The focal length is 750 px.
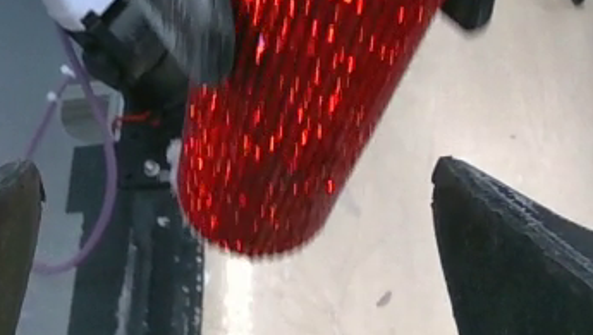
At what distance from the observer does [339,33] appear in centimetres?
10.9

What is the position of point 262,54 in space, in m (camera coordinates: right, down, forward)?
(-0.006, -0.018, 0.116)

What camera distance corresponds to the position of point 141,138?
660mm

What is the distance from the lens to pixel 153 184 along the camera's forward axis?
642 mm

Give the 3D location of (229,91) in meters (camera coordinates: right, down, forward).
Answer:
(-0.012, -0.013, 0.127)

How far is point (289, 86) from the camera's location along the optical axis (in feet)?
0.392

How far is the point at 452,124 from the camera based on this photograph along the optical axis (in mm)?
615

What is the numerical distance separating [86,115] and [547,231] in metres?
0.626

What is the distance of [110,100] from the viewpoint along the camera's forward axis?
0.682 metres

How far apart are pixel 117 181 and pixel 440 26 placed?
12.37 inches

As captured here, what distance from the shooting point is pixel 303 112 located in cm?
12.4

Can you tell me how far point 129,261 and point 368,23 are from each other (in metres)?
0.539

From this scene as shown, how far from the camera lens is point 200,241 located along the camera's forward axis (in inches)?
24.24

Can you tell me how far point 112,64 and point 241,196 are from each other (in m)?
0.448

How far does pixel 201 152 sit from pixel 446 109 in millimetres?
497

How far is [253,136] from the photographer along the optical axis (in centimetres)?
13.3

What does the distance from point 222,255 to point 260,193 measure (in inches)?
18.54

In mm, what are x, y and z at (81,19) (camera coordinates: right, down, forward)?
(-161, -110, 538)
